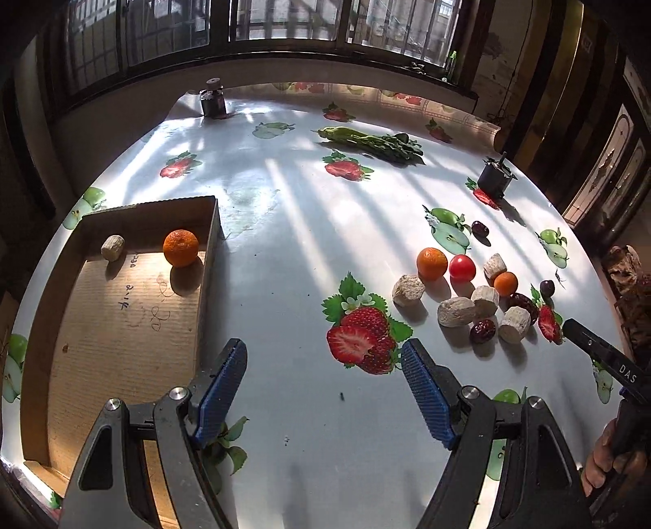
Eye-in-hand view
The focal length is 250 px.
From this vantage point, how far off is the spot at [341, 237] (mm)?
About 262 mm.
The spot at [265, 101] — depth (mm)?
About 503 mm.
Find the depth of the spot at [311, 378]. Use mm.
About 175 mm.
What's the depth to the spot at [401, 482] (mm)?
About 130 mm.
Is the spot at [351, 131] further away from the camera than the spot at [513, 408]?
Yes.
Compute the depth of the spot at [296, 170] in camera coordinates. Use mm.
About 333 mm.
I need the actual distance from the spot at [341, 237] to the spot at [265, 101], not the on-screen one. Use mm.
About 490 mm.
